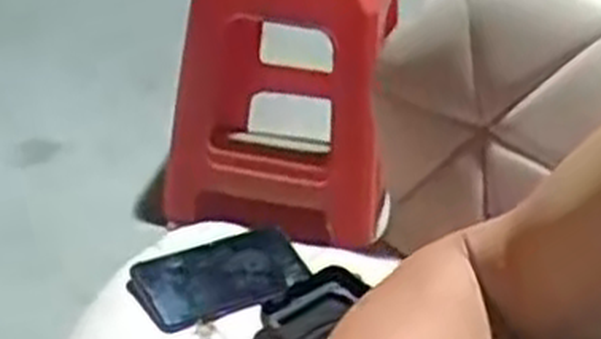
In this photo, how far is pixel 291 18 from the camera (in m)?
1.61

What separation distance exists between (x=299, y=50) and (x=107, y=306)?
112.5 centimetres

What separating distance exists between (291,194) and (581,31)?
0.89 m

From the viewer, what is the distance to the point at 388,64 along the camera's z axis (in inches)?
35.29

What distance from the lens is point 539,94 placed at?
88.8cm

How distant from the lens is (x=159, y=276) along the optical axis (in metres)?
0.91

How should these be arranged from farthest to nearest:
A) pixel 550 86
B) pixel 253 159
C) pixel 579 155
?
pixel 253 159
pixel 550 86
pixel 579 155

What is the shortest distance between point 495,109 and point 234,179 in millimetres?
808

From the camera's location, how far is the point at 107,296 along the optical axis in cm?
90.4

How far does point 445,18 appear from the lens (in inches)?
35.16

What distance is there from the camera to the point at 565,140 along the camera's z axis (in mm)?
890

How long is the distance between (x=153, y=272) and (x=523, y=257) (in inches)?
22.18

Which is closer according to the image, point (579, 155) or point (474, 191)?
point (579, 155)

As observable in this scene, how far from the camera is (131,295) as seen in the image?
0.90m

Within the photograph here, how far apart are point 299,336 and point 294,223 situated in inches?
33.41

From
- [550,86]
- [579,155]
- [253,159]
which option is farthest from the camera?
[253,159]

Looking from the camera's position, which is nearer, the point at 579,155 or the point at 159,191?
the point at 579,155

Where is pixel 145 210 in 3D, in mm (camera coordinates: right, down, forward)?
(-276, 74, 1830)

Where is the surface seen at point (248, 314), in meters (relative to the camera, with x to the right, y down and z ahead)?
(-0.045, 0.127, 0.907)

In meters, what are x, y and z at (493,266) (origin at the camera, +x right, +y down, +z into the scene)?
(0.078, 0.039, 0.415)

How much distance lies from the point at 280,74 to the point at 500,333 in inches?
53.75

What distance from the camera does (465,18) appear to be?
89.8cm

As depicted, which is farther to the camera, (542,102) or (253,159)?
(253,159)
